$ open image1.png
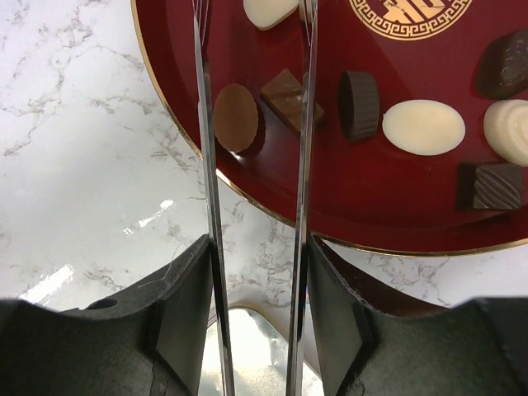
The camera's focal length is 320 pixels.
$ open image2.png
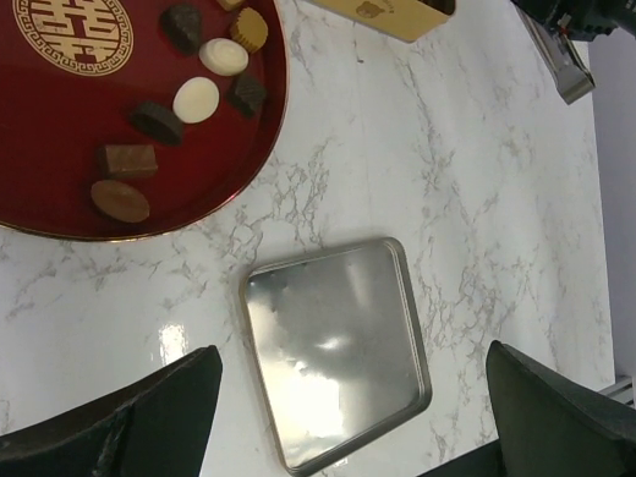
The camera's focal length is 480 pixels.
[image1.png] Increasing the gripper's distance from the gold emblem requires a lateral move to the left.
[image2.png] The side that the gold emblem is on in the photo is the left.
